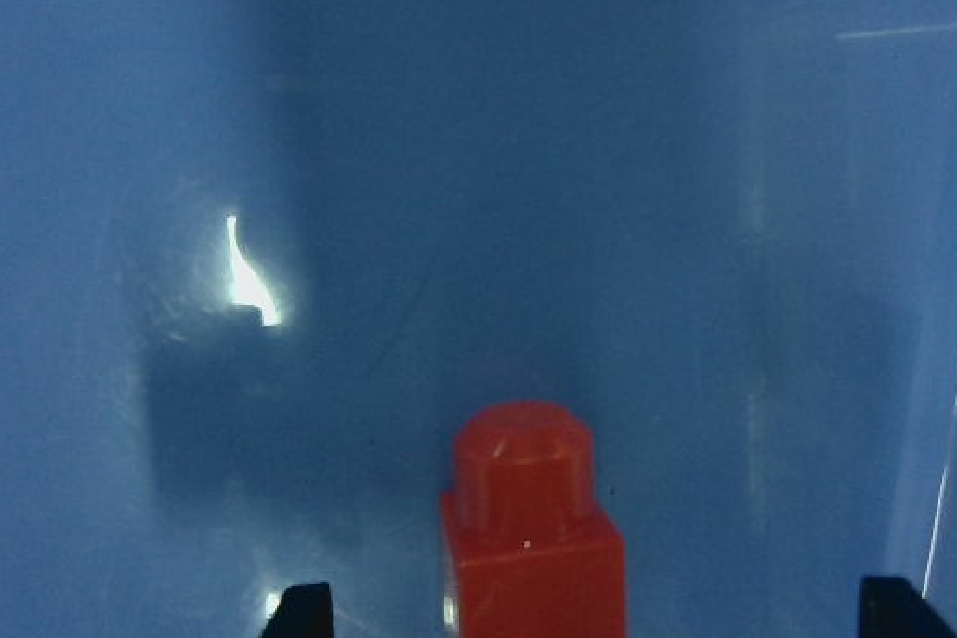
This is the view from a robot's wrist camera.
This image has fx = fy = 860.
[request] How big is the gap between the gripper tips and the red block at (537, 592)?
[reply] 13 millimetres, roughly.
